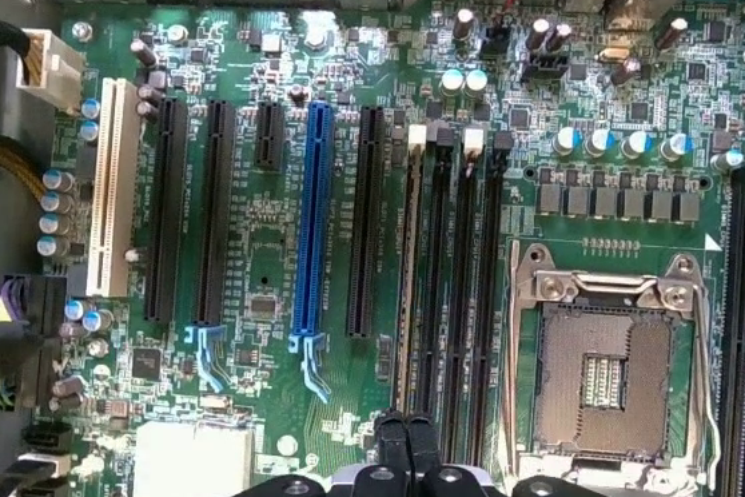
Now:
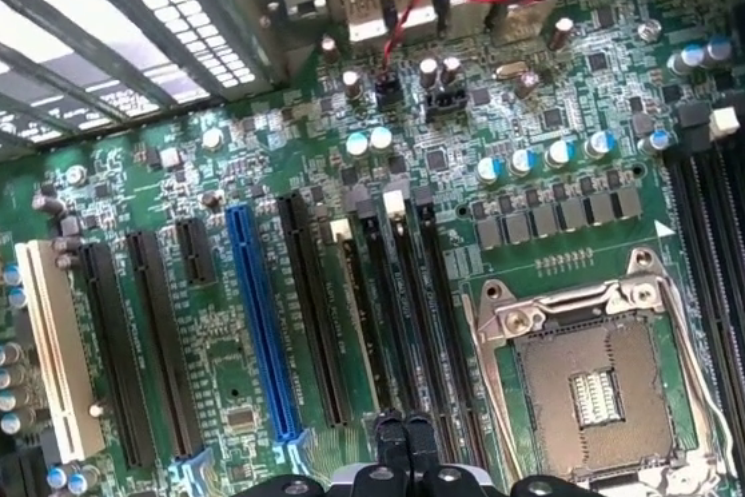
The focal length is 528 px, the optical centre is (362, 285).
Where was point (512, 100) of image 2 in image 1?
[606, 84]
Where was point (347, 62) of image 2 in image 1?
[464, 3]
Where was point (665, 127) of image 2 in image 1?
[741, 150]
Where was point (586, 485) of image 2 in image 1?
[570, 461]
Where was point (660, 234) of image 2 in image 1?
[707, 247]
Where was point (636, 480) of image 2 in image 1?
[618, 469]
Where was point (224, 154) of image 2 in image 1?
[323, 55]
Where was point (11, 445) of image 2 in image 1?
[39, 268]
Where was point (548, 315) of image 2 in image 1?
[581, 291]
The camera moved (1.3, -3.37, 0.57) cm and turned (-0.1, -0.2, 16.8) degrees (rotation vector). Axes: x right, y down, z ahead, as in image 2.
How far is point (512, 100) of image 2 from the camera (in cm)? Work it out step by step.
Same point in image 1: (606, 84)
Lens distortion: small
With the camera's turn undone = (606, 84) rotated by (0.1, 0.2, -16.8) degrees = (540, 20)
Shift in y = 20 - 100 = -80 px
Pixels from centre = 20 - 285 = -265 px
Depth = (focal length × move down - pixels from centre × move ahead) / shift = (528 × (-3.37) - (-265) × 0.57) / (-80) = (-1779.36 - (-151.05)) / (-80) = -1628.31 / (-80) = 20.4 cm
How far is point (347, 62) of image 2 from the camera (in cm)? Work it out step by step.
Same point in image 1: (464, 3)
Lens distortion: small
With the camera's turn undone = (464, 3) rotated by (0.1, 0.2, -16.8) degrees = (380, -16)
Shift in y = -16 - 62 = -78 px
Pixels from centre = -16 - 285 = -301 px
Depth = (focal length × move down - pixels from centre × move ahead) / shift = (528 × (-3.37) - (-301) × 0.57) / (-78) = (-1779.36 - (-171.57)) / (-78) = -1607.79 / (-78) = 20.6 cm
